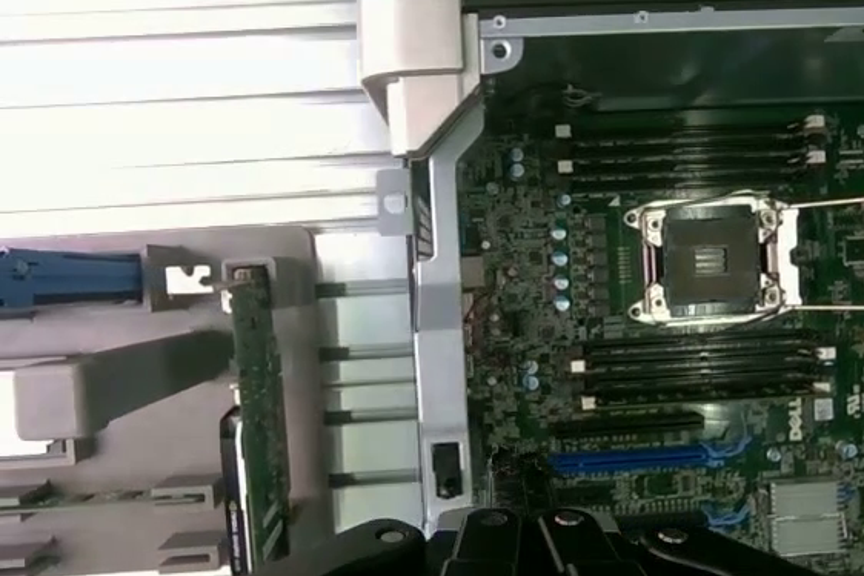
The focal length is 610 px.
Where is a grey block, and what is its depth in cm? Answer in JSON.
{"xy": [69, 397], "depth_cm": 23.0}
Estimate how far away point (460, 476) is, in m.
0.213
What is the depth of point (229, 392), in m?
0.372
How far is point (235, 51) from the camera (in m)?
0.370
